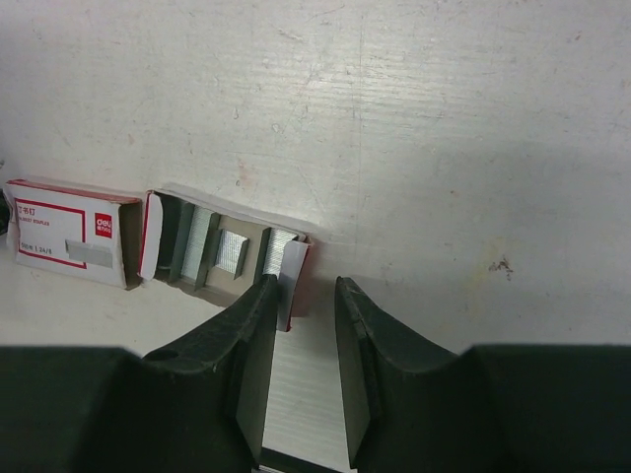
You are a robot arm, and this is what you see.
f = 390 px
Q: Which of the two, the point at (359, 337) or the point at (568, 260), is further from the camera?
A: I'd go with the point at (568, 260).
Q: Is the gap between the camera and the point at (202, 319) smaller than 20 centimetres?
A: yes
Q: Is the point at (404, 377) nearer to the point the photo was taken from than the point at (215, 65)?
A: yes
